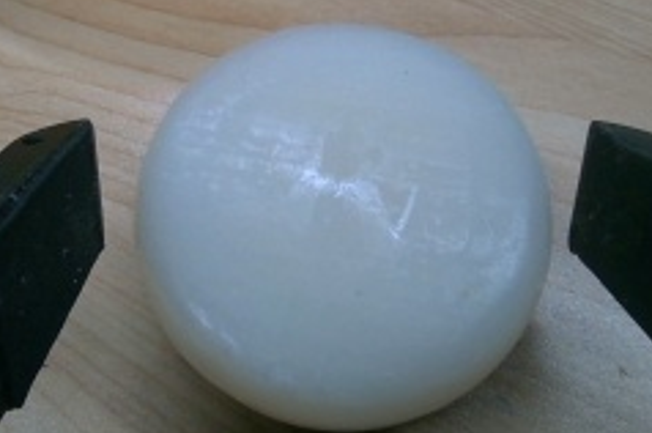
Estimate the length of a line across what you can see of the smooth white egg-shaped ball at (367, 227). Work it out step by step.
Real size ≈ 6.2 cm
Edge pixels: (138, 227), (549, 227)
Size in pixels = 549 - 138 = 411 px
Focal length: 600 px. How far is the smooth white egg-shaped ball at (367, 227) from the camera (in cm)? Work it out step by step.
Distance from the camera = focal length * real size / size in pixels = 600 * 6.2 / 411 = 9.1 cm
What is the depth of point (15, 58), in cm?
15.1
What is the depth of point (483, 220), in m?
0.086
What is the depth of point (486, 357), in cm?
8.1
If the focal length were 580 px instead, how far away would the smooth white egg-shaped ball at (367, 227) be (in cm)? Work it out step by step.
Distance from the camera = focal length * real size / size in pixels = 580 * 6.2 / 411 = 8.7 cm
